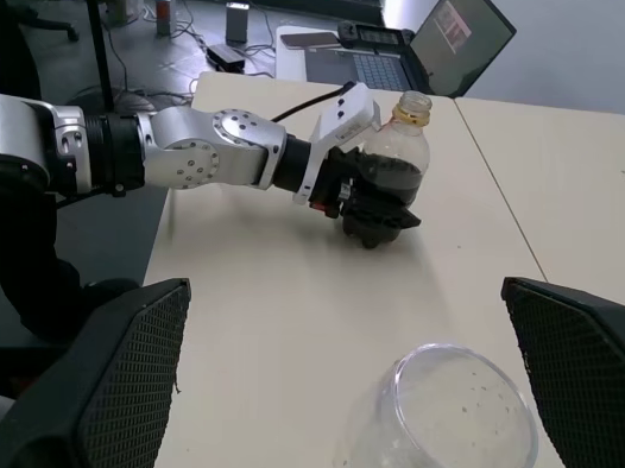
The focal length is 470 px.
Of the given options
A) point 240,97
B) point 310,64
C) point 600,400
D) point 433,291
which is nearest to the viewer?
point 600,400

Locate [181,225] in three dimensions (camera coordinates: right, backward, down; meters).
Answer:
(-0.125, -0.447, -0.009)

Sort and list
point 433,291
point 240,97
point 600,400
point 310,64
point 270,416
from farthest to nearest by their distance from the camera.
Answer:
1. point 310,64
2. point 240,97
3. point 433,291
4. point 270,416
5. point 600,400

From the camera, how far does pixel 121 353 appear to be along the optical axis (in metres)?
0.07

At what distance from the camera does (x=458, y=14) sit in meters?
0.92

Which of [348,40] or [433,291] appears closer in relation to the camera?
[433,291]

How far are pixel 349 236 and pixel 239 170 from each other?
13.5 centimetres

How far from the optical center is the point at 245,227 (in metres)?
0.46

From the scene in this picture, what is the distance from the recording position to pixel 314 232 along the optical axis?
0.47 m

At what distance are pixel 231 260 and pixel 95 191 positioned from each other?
0.13m

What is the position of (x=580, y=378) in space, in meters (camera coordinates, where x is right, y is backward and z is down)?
(0.044, -0.077, 0.024)

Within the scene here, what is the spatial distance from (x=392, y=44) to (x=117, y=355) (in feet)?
3.56

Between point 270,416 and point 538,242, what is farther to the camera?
point 538,242

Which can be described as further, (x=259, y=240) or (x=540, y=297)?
(x=259, y=240)

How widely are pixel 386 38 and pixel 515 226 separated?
67.3 centimetres

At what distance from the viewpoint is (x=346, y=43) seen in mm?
1023

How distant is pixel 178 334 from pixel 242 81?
24.12 inches

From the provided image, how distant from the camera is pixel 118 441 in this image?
0.209 feet

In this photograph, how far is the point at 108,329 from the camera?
0.07m

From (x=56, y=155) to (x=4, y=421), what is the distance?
0.33m

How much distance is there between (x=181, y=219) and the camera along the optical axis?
452 mm

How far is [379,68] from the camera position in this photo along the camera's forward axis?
39.37 inches

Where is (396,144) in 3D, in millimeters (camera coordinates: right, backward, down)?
(70, -397, -75)
